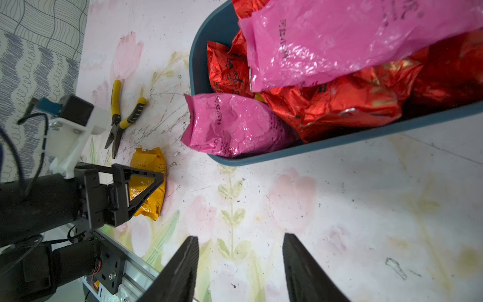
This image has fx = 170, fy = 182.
To point straight at the shallow teal-blue plastic storage box at column 339, row 142, the robot's hand shifts in its camera picture up.
The fingertips would draw even with the shallow teal-blue plastic storage box at column 339, row 142 after a forward move of 5.1 centimetres.
To center on the shallow teal-blue plastic storage box at column 339, row 142, the arm must translate right.
